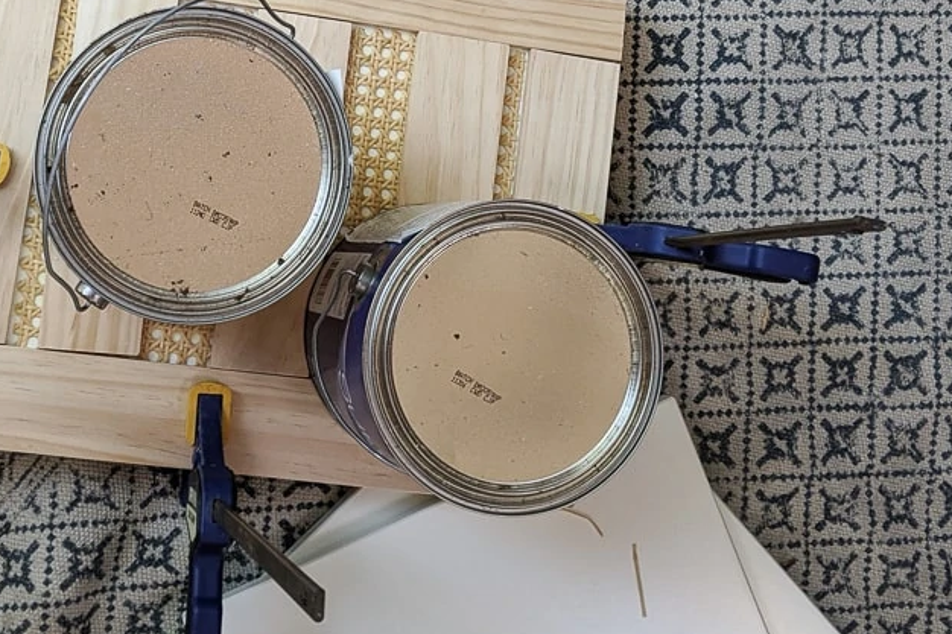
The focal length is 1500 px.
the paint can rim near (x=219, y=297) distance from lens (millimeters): 804
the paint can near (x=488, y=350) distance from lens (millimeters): 765
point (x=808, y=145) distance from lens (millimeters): 1080
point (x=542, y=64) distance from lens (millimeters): 933
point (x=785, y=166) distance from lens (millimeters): 1077
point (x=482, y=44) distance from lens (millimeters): 927
